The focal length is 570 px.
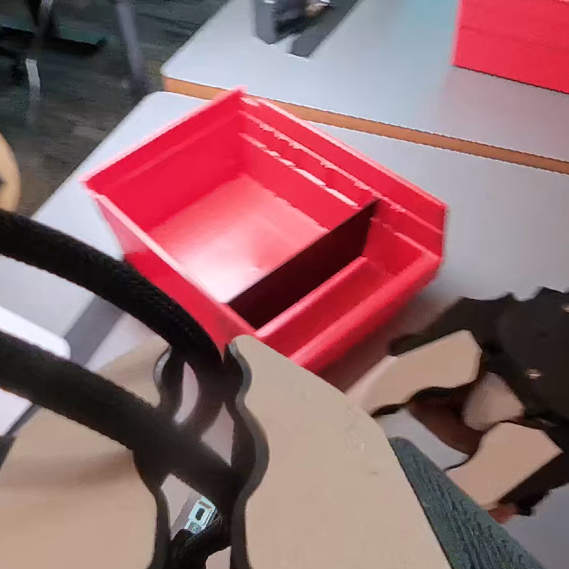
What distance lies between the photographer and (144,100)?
2.793 ft

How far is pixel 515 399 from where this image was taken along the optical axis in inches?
12.05

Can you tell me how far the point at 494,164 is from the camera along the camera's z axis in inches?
28.65

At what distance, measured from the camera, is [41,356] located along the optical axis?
0.239 feet

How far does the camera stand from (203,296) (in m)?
0.47
